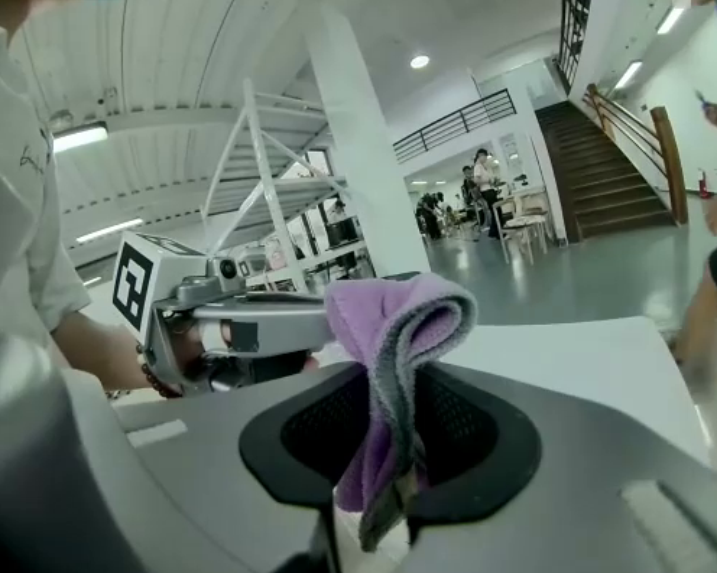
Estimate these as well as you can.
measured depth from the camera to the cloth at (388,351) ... 9 centimetres
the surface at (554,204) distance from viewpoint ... 181 centimetres
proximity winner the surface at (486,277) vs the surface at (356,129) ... The surface at (356,129)
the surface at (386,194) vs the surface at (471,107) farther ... The surface at (471,107)
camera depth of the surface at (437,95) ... 482 centimetres
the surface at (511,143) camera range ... 410 centimetres
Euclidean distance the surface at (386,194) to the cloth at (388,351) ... 117 centimetres
